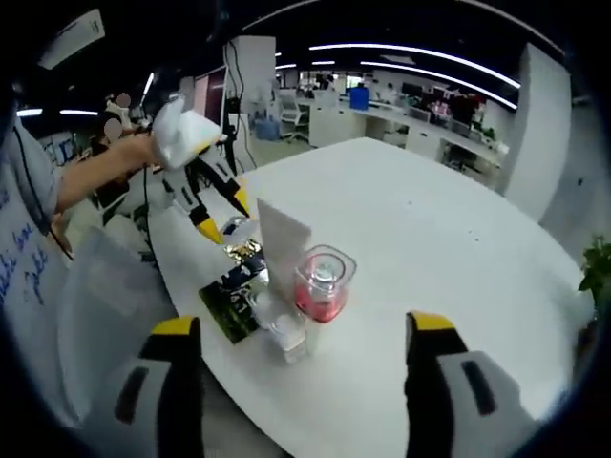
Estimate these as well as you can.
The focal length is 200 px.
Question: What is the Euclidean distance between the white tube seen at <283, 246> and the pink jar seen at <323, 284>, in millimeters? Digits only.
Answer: 47

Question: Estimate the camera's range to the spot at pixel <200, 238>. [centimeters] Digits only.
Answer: 39.4

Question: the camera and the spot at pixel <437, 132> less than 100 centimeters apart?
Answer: No

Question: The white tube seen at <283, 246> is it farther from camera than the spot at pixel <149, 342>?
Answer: Yes

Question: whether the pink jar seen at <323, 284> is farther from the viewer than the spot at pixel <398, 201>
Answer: No

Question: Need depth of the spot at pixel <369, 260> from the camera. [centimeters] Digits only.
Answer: 35.3

